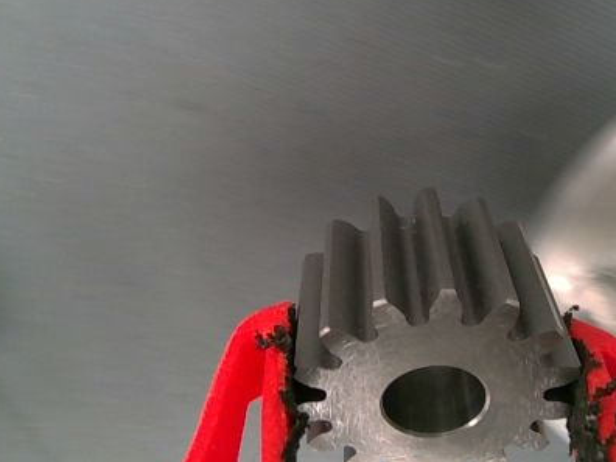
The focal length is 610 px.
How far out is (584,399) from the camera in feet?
0.260

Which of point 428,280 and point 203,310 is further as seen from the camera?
point 203,310

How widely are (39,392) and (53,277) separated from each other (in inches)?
1.81

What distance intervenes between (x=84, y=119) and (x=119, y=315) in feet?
0.189

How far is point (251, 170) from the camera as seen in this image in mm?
143

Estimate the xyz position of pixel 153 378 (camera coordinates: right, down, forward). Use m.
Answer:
(-0.044, 0.043, 0.184)

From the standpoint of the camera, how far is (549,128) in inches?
5.11

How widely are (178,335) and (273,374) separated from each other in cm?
9.8

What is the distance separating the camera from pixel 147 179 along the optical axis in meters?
0.147

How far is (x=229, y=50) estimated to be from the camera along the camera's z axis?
0.127m

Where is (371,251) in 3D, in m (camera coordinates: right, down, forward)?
(0.009, 0.003, 0.086)

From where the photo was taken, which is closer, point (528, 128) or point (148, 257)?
point (528, 128)

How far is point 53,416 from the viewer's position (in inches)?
7.76

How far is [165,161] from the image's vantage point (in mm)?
143

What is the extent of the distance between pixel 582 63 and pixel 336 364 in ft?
0.278

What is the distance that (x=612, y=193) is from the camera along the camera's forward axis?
0.130 meters

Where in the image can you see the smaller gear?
(433,364)

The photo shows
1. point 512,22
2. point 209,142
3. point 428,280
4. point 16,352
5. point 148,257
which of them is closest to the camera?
point 428,280
